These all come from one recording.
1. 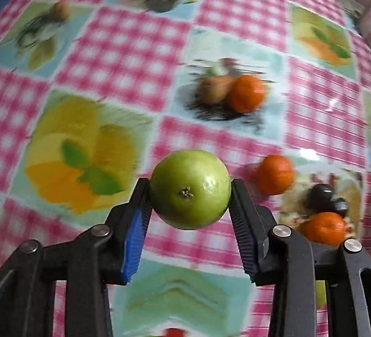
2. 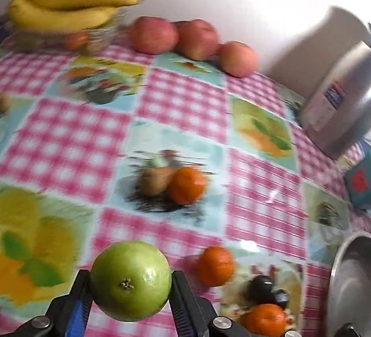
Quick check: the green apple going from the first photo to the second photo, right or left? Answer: Left.
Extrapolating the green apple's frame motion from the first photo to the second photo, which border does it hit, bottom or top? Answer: Bottom.
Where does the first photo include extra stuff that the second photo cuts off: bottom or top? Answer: Bottom.
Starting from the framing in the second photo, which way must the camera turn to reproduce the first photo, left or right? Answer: Left.
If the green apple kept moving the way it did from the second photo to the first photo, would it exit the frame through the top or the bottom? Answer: The top.
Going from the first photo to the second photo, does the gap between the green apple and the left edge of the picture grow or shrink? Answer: Shrink.
